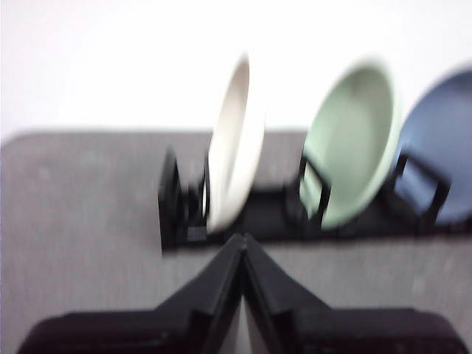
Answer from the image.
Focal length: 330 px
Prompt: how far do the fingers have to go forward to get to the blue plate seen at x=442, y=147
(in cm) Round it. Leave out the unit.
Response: 34

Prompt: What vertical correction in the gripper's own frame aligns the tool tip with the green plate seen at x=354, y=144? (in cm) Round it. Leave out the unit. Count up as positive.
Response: -4

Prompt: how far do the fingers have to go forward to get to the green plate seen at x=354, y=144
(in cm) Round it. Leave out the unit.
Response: 30

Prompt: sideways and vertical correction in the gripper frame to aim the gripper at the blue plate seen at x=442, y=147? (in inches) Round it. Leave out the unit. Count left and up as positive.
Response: -11, -2

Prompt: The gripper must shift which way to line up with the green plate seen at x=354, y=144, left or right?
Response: right

